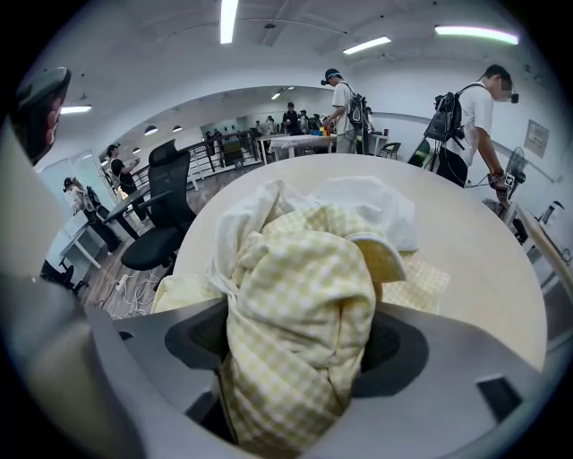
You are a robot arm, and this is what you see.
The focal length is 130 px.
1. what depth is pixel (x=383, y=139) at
Pixel (x=383, y=139) is at a depth of 377.9cm.
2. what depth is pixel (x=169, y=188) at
Pixel (x=169, y=188) is at a depth of 97.5cm.
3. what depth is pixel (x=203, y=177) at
Pixel (x=203, y=177) is at a depth of 394.6cm.
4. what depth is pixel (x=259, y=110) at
Pixel (x=259, y=110) is at a depth of 427.3cm.
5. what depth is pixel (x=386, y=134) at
Pixel (x=386, y=134) is at a depth of 363.1cm.
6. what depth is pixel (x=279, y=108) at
Pixel (x=279, y=108) is at a depth of 436.1cm.
